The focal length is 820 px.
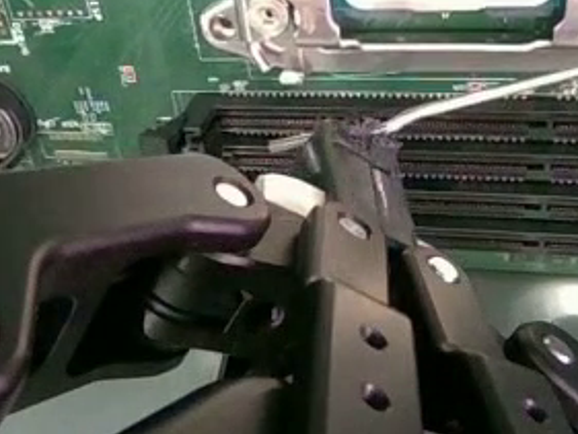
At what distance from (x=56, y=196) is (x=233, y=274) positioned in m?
0.027

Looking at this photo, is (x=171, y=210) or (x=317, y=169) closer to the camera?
(x=171, y=210)

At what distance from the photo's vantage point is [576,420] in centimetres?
10.9

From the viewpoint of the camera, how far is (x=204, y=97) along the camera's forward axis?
18.1 centimetres

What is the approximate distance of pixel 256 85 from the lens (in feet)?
0.584

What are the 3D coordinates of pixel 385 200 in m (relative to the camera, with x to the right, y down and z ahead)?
(0.017, -0.003, 0.139)

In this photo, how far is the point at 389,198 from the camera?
14.0 centimetres

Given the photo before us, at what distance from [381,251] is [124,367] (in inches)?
1.59

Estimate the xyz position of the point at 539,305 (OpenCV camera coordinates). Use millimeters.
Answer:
(59, 21, 190)

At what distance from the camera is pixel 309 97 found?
175mm

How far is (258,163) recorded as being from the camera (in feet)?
0.594

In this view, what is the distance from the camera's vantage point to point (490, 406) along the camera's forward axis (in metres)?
0.094

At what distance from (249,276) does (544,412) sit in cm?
4.2

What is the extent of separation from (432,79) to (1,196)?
0.327 ft

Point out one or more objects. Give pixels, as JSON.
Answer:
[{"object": "thin wire locking lever", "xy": [558, 79]}]

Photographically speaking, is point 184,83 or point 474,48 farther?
point 184,83

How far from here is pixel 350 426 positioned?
77 mm

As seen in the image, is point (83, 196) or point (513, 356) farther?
point (513, 356)
